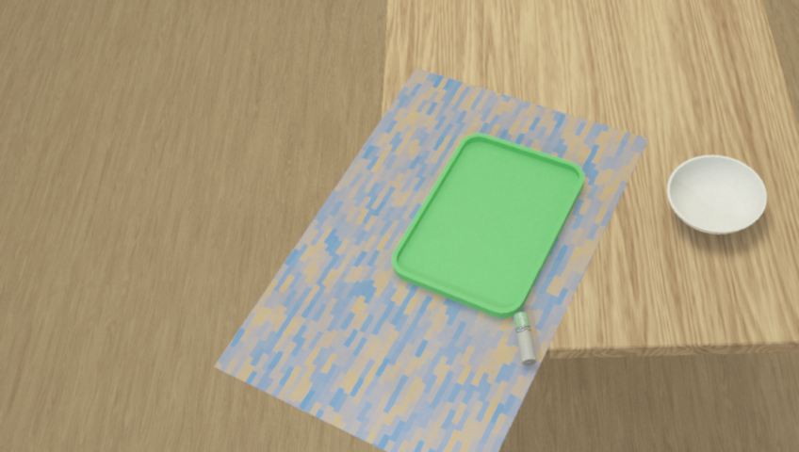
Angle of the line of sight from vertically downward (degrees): 35
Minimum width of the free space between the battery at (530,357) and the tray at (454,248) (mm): 5
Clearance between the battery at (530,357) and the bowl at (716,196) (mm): 235
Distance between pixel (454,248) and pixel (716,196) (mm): 356
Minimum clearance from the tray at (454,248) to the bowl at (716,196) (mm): 110
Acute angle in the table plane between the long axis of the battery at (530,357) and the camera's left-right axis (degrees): 85
